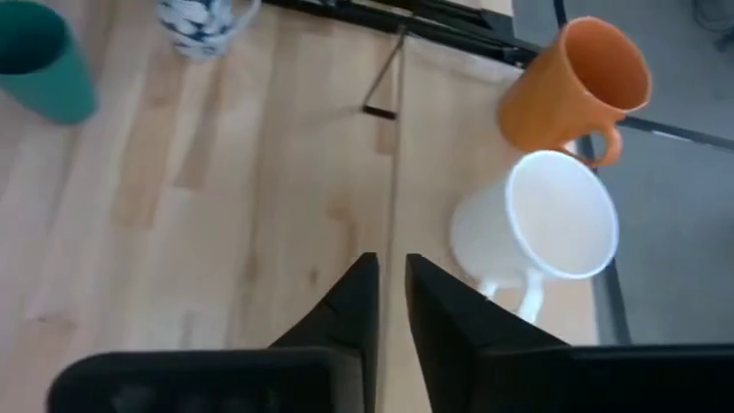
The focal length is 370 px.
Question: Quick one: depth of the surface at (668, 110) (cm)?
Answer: Its depth is about 211.3 cm.

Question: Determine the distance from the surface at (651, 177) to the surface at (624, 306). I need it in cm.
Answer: Looks like 75.1 cm.

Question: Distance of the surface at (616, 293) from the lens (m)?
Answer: I'd say 1.585 m.

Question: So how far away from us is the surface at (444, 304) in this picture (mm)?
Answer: Its depth is about 75 mm.

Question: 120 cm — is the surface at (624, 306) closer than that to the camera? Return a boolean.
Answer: False

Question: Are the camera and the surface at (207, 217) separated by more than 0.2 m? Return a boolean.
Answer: True

